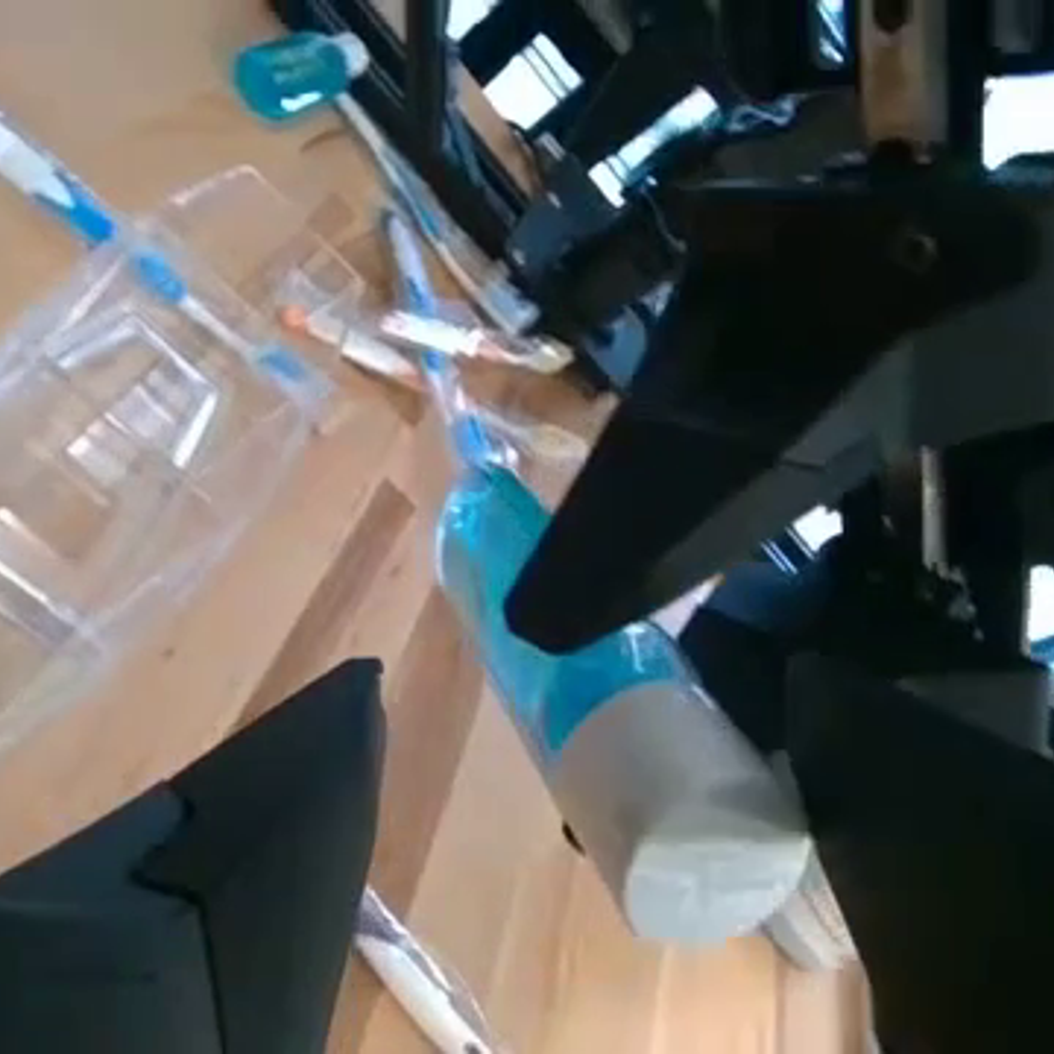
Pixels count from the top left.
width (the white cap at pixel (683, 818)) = 2.1 cm.
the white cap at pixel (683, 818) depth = 9.5 cm.
